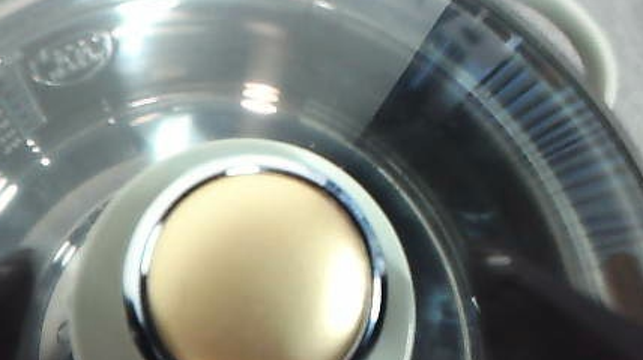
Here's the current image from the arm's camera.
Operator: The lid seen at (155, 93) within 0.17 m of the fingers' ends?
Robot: yes
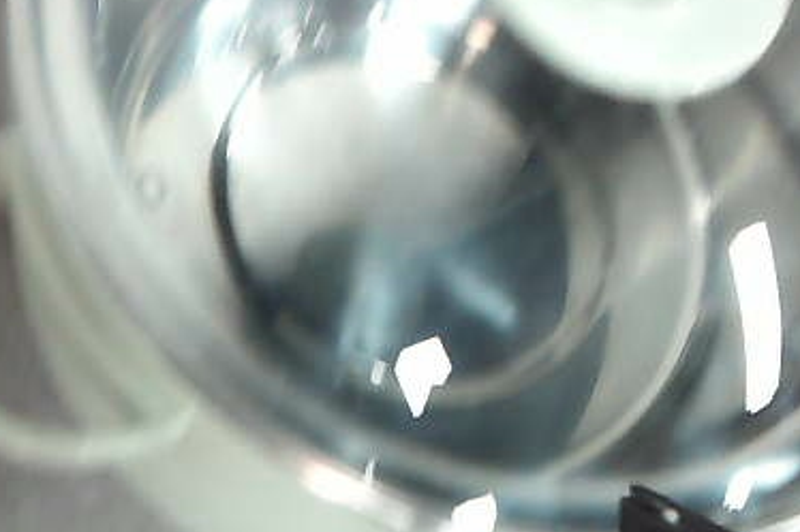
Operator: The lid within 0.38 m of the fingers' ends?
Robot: yes
